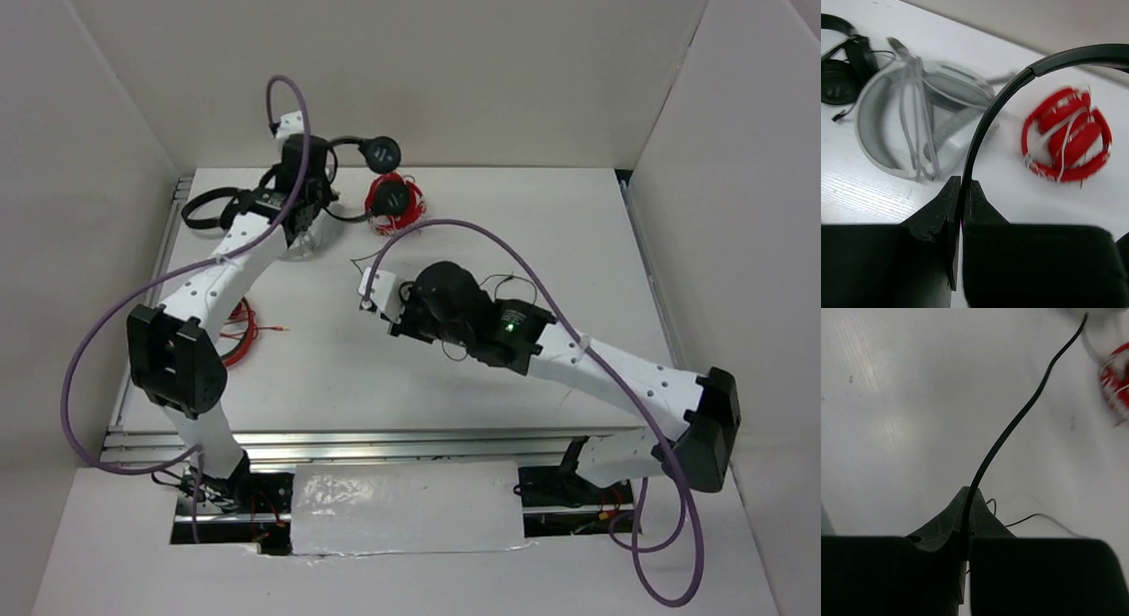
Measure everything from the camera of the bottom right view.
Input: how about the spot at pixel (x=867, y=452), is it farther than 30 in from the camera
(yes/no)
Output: no
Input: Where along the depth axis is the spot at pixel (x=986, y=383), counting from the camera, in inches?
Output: 14.4 in
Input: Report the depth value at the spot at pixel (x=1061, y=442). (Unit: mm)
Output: 411 mm
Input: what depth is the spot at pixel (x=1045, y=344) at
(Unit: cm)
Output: 40.1 cm
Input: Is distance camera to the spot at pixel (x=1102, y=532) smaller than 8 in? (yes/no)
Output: no
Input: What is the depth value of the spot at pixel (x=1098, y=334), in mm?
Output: 439 mm
